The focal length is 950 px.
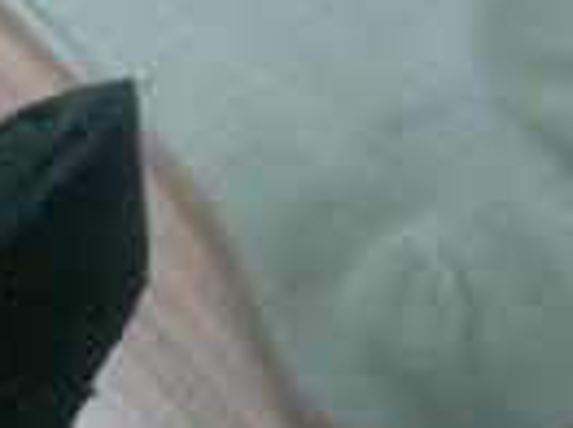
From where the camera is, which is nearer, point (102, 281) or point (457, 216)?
point (102, 281)

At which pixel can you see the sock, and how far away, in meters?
(369, 76), 0.160 meters

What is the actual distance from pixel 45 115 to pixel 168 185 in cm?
6.8

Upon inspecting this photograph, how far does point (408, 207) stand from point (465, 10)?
0.036m

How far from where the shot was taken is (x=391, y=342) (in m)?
0.145

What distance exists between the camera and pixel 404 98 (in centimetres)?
15.7

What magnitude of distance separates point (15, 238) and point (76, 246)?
0.011 meters

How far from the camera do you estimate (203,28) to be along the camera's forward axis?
6.60 inches

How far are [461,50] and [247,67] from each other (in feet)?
0.121

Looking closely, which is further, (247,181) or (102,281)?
(247,181)

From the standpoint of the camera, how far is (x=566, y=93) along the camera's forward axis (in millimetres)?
140

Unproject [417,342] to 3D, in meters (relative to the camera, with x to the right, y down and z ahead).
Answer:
(0.020, 0.019, 0.145)

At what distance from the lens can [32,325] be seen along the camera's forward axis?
0.077 meters

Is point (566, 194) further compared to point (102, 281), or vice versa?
point (566, 194)

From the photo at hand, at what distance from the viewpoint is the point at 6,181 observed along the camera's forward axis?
7.7cm

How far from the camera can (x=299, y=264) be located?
5.97 inches

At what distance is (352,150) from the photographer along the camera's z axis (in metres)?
0.157

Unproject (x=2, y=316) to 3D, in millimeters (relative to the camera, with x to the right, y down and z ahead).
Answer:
(-20, 7, 73)
